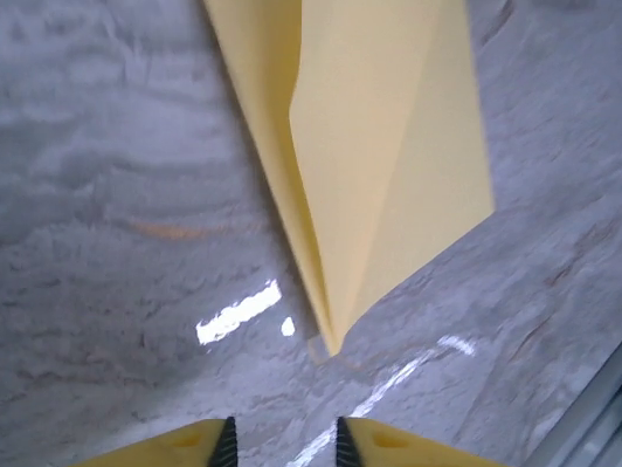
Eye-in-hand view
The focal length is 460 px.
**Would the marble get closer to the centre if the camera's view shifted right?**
no

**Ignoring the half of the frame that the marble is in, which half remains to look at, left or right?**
right

